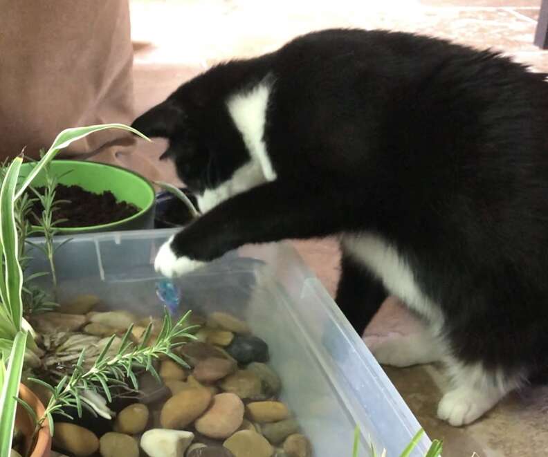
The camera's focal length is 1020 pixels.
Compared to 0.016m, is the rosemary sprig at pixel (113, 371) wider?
Yes
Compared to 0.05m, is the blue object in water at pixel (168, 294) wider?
No
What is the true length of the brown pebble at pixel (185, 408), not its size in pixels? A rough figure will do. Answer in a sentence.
The span of the brown pebble at pixel (185, 408) along its longest direction is 0.04m.
